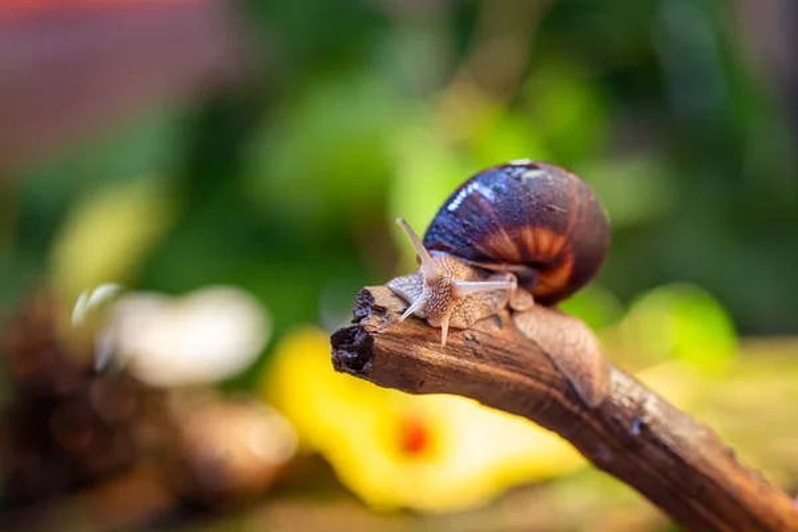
**Question:** Need depth of the yellow blurred flower near x=408, y=435 from the camera.
**Answer:** 13.5 inches

**Question:** Tell me how long the yellow blurred flower near x=408, y=435 is, end to end.
**Answer:** 3.3 inches

